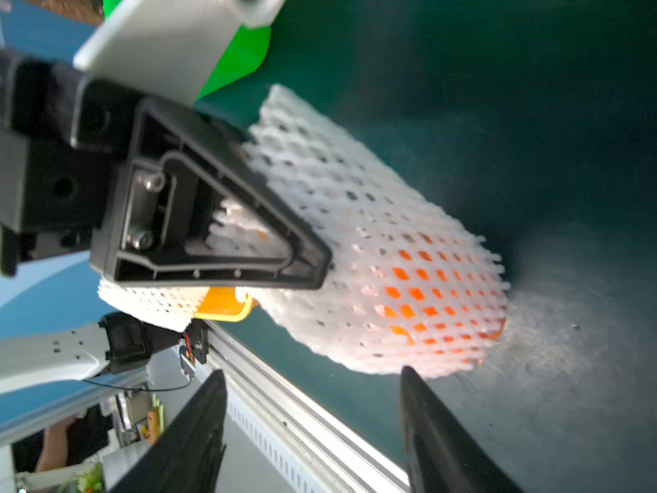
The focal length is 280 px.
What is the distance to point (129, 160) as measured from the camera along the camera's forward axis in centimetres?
8.8

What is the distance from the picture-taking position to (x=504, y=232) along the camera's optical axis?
0.582 ft

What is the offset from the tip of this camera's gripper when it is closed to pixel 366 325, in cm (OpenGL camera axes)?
(2.2, 1.6, -1.8)

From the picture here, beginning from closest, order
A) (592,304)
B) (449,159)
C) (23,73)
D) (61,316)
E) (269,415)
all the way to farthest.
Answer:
(23,73) → (592,304) → (449,159) → (269,415) → (61,316)

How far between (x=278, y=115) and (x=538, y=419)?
21.7 centimetres

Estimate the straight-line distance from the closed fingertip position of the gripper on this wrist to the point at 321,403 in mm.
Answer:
236

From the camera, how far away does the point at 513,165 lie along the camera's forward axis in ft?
0.555

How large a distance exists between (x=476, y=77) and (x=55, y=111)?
209 mm

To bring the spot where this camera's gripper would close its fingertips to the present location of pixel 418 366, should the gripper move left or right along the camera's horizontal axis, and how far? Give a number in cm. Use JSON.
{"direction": "right", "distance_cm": 5.1}

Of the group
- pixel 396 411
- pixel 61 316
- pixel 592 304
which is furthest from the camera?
pixel 61 316

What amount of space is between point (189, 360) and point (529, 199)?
0.589 meters

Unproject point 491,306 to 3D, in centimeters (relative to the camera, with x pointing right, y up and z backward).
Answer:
(8.4, -2.9, -15.5)

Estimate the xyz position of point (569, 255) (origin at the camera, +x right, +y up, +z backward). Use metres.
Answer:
(0.128, -0.004, -0.160)

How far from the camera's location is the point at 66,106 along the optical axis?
77mm

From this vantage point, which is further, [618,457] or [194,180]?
[618,457]

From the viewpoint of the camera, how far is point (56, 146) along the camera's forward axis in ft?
0.251

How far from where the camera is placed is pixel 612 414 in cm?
16.1

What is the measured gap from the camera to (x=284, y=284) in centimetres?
9.9

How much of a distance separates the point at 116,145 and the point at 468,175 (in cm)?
18.9

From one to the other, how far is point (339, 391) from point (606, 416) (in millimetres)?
190

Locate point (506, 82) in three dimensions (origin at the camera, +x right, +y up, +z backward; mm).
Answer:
(102, 89, -165)

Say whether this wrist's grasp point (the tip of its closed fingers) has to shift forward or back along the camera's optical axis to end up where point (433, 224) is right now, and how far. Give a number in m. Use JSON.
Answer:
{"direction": "forward", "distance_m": 0.039}

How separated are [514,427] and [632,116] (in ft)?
0.565

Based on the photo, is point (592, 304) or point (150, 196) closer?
point (150, 196)

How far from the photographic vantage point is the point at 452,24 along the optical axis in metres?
0.177

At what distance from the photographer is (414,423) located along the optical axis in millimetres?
81

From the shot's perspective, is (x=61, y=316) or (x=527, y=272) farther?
(x=61, y=316)
